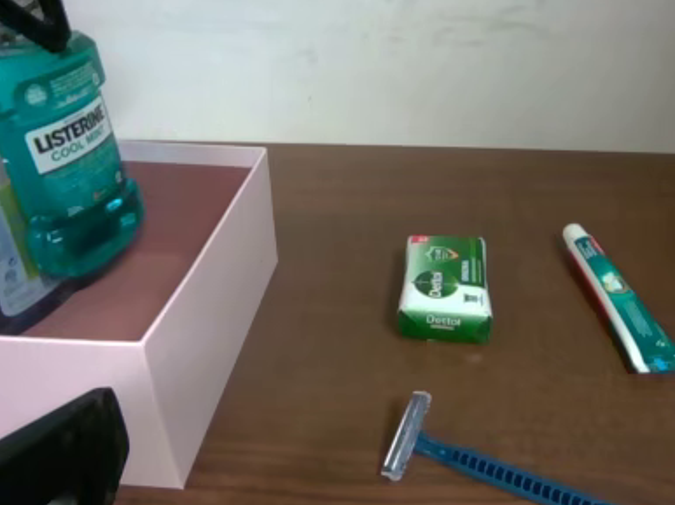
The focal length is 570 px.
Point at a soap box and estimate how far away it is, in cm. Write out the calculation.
Pixel: (443, 303)
Endpoints: (403, 289), (487, 289)
Span in pixels = 487 − 403 = 84 px
Real span ≈ 5.3 cm
Distance from the camera = focal length × real span / span in pixels = 570 × 5.3 / 84 = 36.0 cm
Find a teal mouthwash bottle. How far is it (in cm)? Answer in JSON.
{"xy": [27, 84], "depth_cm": 27.9}
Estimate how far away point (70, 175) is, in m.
0.312
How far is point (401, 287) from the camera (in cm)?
40.4
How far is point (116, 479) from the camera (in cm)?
9.3
